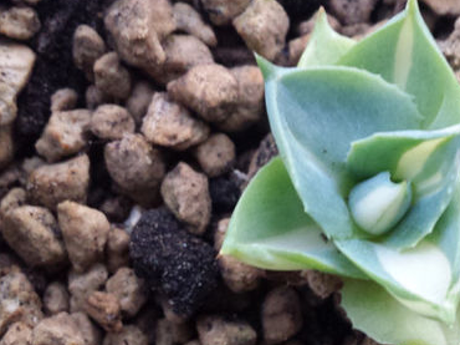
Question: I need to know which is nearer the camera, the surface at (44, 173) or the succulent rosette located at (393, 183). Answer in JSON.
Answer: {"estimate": "succulent rosette located at (393, 183)"}

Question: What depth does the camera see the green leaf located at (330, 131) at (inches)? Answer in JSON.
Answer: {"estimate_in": 4.1}

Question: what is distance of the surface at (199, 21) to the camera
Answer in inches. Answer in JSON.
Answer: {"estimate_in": 5.0}

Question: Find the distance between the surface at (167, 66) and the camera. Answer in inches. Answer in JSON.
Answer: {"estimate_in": 4.9}

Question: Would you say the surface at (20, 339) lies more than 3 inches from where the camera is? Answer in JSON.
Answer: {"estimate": true}

